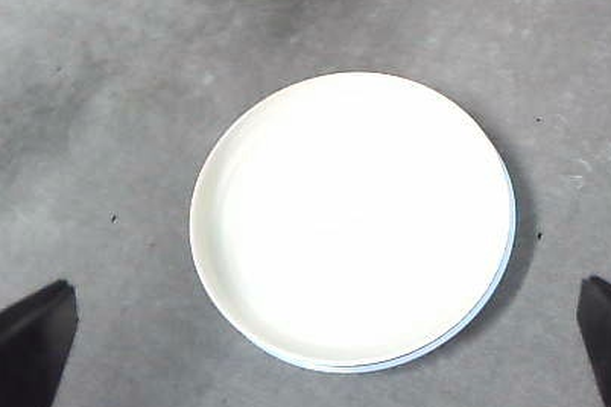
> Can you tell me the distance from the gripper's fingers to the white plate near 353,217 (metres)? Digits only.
0.330
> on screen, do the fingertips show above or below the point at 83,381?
above
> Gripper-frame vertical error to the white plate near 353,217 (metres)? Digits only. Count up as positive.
-0.142
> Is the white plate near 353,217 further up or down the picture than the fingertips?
up
